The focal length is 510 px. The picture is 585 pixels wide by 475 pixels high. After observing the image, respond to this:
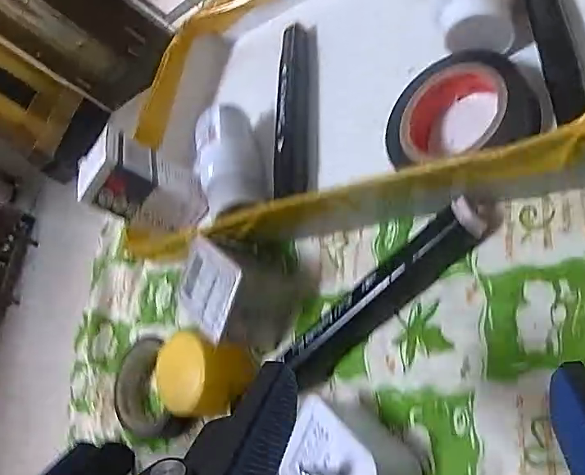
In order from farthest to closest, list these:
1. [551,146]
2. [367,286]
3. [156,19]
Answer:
1. [156,19]
2. [367,286]
3. [551,146]

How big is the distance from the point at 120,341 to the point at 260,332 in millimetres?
146

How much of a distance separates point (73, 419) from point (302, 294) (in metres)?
0.224

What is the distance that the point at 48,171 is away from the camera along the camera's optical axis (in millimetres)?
2895

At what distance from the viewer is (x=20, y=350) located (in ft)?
8.507

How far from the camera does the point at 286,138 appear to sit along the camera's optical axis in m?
0.258

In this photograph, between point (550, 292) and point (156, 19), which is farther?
point (156, 19)

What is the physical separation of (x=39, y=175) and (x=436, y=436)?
13.576ft

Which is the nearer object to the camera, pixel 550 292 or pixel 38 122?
pixel 550 292

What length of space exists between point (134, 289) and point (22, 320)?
9.609 ft

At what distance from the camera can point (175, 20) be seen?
1864 mm

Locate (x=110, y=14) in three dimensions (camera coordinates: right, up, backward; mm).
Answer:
(-835, 927, -1926)

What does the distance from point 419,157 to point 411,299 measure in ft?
0.178

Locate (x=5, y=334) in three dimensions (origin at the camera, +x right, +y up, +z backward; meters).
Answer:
(-2.029, -0.635, -3.032)

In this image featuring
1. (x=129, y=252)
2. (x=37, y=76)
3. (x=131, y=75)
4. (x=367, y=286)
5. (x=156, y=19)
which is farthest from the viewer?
(x=37, y=76)

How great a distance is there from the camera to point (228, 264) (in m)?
0.220

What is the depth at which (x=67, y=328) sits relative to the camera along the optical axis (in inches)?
82.02

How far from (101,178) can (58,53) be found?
8.441ft

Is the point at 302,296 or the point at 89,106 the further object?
the point at 89,106

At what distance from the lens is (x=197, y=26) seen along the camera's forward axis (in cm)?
37.2

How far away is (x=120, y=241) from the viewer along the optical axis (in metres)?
0.372

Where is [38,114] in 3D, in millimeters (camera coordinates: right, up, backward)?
(-1540, 696, -2654)

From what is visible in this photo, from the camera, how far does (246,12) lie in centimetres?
35.3
